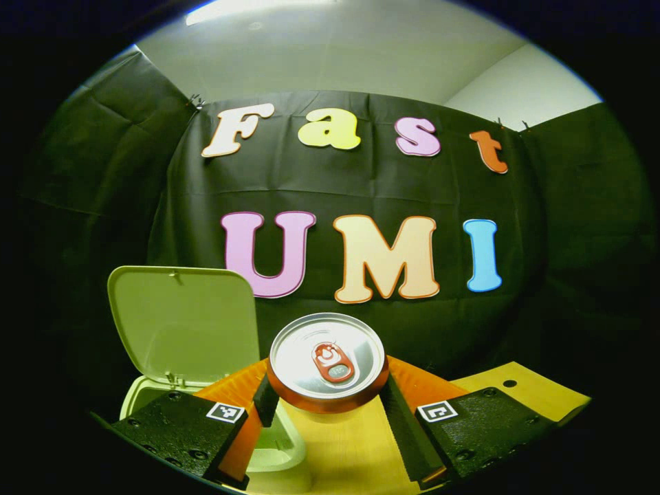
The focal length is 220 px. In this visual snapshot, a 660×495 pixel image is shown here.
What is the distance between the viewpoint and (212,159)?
0.67 metres

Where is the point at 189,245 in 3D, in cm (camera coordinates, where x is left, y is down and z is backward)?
(48.8, -1.1, -64.2)

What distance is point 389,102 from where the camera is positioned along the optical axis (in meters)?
0.71

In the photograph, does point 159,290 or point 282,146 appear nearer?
point 159,290

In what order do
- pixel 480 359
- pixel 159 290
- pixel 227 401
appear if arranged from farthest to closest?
pixel 480 359, pixel 159 290, pixel 227 401

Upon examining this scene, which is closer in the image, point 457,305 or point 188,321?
point 188,321

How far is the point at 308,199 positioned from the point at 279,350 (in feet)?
1.98

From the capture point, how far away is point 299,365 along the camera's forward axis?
0.302 feet

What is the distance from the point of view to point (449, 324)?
0.60m

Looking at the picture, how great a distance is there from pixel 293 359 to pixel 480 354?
2.796 ft

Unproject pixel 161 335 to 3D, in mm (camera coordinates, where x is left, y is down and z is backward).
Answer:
(204, 120, -182)

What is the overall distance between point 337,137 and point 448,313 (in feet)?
2.58

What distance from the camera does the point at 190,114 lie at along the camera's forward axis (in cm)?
65.8

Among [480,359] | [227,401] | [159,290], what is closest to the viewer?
[227,401]

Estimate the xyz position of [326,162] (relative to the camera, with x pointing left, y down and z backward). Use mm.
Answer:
(13, -323, -678)

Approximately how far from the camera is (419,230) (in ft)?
2.08

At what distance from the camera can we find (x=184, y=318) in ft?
0.65

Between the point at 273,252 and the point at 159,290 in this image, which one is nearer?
the point at 159,290

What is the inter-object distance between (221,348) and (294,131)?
0.79m

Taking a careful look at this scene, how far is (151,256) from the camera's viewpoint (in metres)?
0.63

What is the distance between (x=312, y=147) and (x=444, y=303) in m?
0.74

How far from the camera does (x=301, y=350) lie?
99 mm

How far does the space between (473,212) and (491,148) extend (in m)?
0.40
